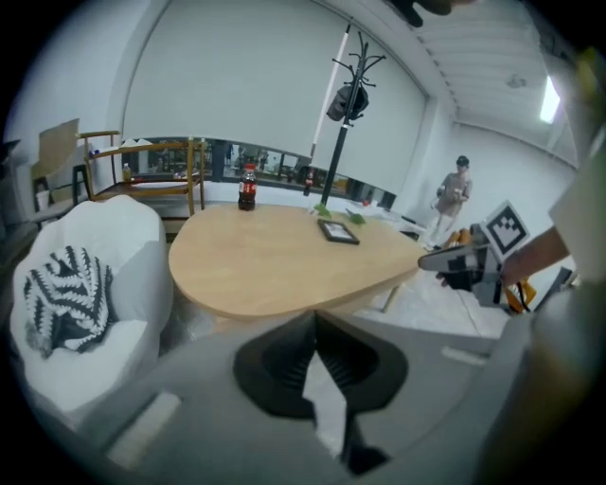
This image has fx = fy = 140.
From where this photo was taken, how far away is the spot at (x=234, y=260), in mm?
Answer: About 243 millimeters.
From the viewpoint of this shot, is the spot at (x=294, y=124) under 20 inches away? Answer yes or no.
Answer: No.
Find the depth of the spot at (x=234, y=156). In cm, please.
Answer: About 108.0 centimeters.
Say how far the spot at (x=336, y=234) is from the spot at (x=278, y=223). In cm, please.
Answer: About 18.7 centimeters.
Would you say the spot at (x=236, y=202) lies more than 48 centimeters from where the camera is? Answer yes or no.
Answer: Yes.
